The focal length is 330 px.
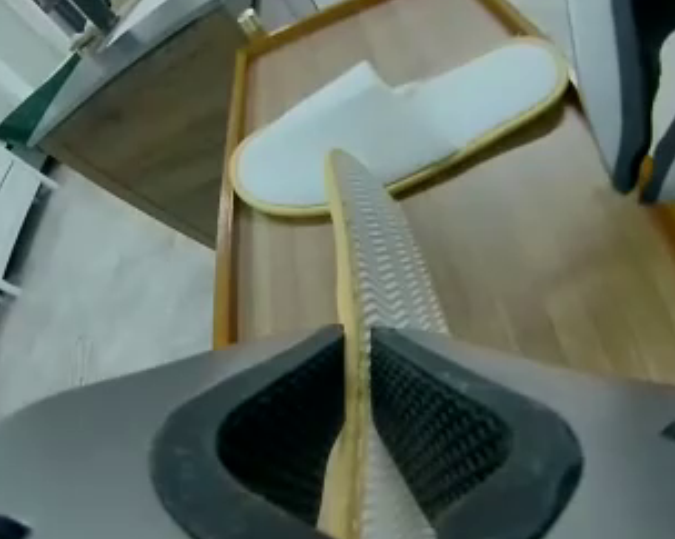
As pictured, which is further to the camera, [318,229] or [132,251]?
[132,251]

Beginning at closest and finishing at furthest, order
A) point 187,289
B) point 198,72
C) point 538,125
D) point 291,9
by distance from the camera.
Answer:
point 538,125
point 198,72
point 291,9
point 187,289

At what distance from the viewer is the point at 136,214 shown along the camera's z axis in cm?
157.1

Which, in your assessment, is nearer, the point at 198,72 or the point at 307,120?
the point at 307,120

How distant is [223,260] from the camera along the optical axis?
24.5 centimetres

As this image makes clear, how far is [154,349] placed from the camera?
1.213m

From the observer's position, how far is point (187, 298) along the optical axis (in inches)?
48.31

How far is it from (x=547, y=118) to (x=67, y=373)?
6.399ft

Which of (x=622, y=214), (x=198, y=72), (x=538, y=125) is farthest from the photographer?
(x=198, y=72)

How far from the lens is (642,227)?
0.512 ft

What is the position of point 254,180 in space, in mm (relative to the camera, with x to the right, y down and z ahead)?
(-65, -66, 250)

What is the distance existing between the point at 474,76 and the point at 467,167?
76 mm

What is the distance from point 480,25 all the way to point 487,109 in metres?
0.123

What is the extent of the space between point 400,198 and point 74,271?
2.079 m

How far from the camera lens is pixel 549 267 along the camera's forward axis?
0.175m

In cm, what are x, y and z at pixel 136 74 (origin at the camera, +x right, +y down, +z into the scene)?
(-29.6, -26.0, 38.4)

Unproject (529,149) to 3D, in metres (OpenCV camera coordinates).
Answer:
(0.129, -0.074, 0.194)

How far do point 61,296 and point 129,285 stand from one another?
669 millimetres

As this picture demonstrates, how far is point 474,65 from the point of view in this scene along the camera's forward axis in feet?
0.696

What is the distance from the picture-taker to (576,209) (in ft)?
0.574

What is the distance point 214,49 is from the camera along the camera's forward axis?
372mm

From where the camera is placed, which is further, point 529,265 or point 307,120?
point 307,120

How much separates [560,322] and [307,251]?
16.3 cm
